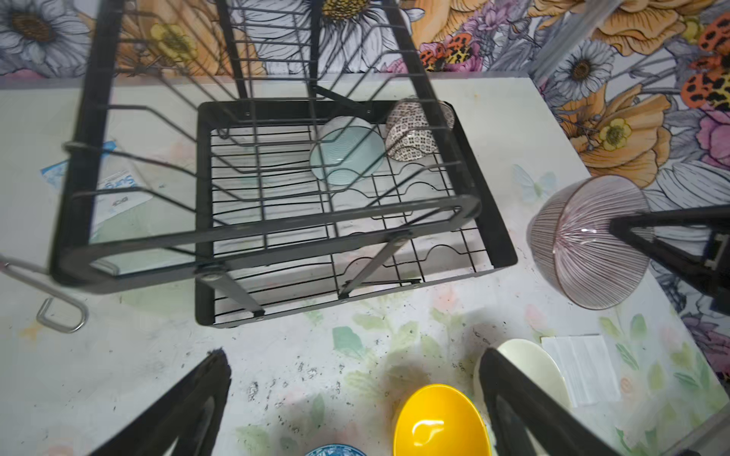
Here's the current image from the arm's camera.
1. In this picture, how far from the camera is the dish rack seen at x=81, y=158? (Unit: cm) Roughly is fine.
About 11 cm.
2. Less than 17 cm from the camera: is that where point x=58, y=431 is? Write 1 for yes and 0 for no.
0
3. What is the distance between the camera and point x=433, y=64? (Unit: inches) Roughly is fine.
Around 24 in.
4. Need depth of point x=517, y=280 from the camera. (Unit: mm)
It's 431 mm away.
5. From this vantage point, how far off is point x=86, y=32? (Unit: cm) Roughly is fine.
Approximately 38 cm.
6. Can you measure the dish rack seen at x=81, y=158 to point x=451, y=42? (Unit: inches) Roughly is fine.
That's roughly 26 in.
